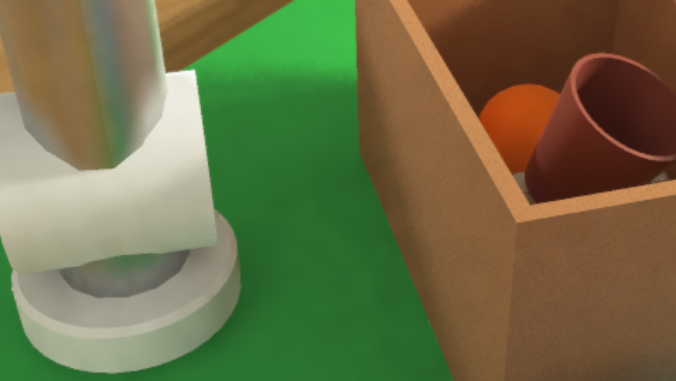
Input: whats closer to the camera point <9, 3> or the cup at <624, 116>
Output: point <9, 3>
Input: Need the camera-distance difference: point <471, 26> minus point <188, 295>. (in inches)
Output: 4.4
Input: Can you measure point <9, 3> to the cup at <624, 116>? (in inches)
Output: 13.4
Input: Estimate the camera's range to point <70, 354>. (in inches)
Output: 23.7
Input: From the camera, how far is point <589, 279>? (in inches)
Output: 18.4
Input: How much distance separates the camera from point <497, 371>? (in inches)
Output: 19.8
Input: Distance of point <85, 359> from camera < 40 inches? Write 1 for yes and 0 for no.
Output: 1
